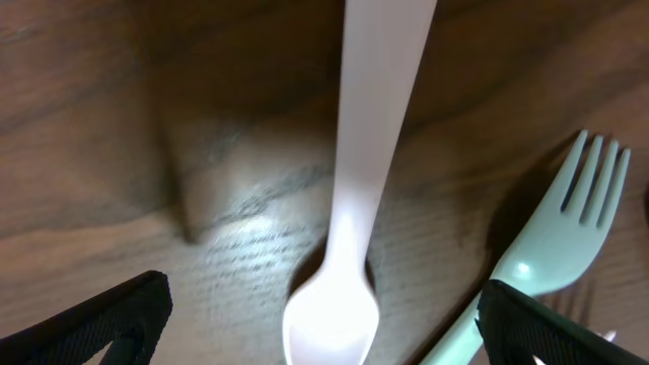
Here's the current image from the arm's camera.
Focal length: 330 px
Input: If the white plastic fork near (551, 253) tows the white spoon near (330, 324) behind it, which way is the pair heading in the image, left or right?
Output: Right.
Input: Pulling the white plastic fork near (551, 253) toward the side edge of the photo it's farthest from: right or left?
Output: Left.
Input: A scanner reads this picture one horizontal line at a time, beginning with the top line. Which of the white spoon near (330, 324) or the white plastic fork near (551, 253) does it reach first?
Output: The white plastic fork.
